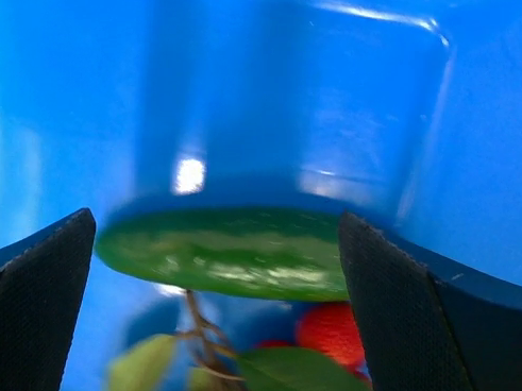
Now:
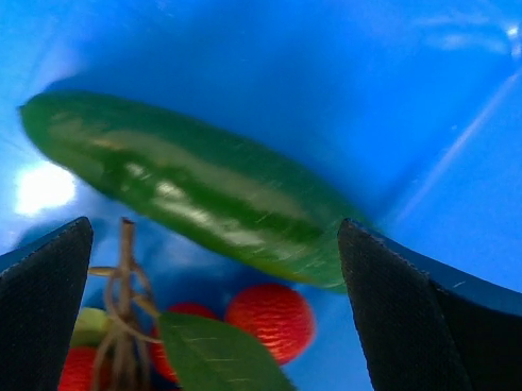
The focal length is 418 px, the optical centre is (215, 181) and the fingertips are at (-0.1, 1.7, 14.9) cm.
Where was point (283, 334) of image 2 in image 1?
[340, 341]
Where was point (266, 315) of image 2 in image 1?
[321, 329]
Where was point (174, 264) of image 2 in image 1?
[247, 314]
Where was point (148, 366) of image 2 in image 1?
out of view
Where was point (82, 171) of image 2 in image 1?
[148, 273]
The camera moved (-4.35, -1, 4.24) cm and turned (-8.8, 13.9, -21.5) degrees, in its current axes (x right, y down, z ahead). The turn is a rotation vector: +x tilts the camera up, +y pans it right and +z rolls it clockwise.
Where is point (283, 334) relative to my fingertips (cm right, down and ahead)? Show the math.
Match in image 1: (340, 341)
Lens distortion: small
Corrected for the turn = (340, 341) rotated by (8.8, -13.9, 21.5) degrees = (184, 283)
Shift in x = 184 − 283 = -99 px
Pixels from centre = 184 − 215 = -31 px
Depth = (focal length × move right − pixels from centre × move ahead) / shift = (418 × (-4.35) − (-31) × 4.24) / (-99) = (-1818.3 − (-131.44)) / (-99) = -1686.86 / (-99) = 17.0 cm
Right of the camera = (x − centre x) × depth / focal length = (283 − 215) × 17.0 / 418 = 2.8 cm
Down from the camera = (y − centre y) × depth / focal length = (334 − 181) × 17.0 / 418 = 6.2 cm
From the fingertips = (right, down, depth) − fingertips = (2.8, 6.2, 17.0) − (-0.1, 1.7, 14.9) = (2.9, 4.5, 2.1) cm
Between the fingers? no
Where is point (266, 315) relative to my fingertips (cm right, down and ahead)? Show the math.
Match in image 1: (321, 329)
Lens distortion: small
Corrected for the turn = (321, 329) rotated by (8.8, -13.9, 21.5) degrees = (171, 268)
Shift in x = 171 − 266 = -95 px
Pixels from centre = 171 − 215 = -44 px
Depth = (focal length × move right − pixels from centre × move ahead) / shift = (418 × (-4.35) − (-44) × 4.24) / (-95) = (-1818.3 − (-186.56)) / (-95) = -1631.74 / (-95) = 17.2 cm
Right of the camera = (x − centre x) × depth / focal length = (266 − 215) × 17.2 / 418 = 2.1 cm
Down from the camera = (y − centre y) × depth / focal length = (315 − 181) × 17.2 / 418 = 5.5 cm
From the fingertips = (right, down, depth) − fingertips = (2.1, 5.5, 17.2) − (-0.1, 1.7, 14.9) = (2.2, 3.8, 2.3) cm
Between the fingers? no
